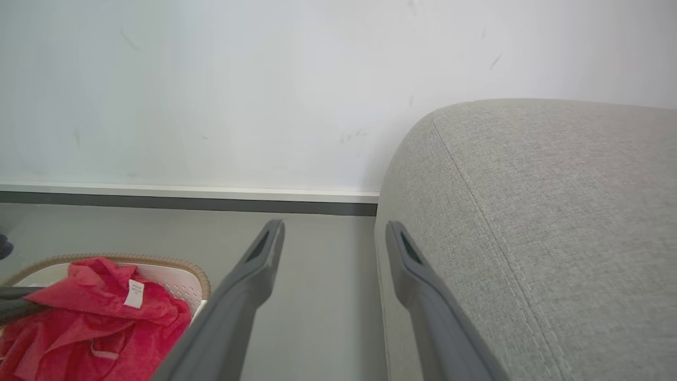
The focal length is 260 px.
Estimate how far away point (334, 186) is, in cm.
57.9
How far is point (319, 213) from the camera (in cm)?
62.5
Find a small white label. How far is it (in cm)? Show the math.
Position in the image: (134, 294)
Edge pixels: (132, 307), (137, 281)
Size in pixels = sqrt((137 - 132)^2 + (307 - 281)^2) = 26 px
Physical size ≈ 3.2 cm
Distance from the camera = focal length * physical size / size in pixels = 260 * 3.2 / 26 = 32.0 cm
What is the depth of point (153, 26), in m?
0.375
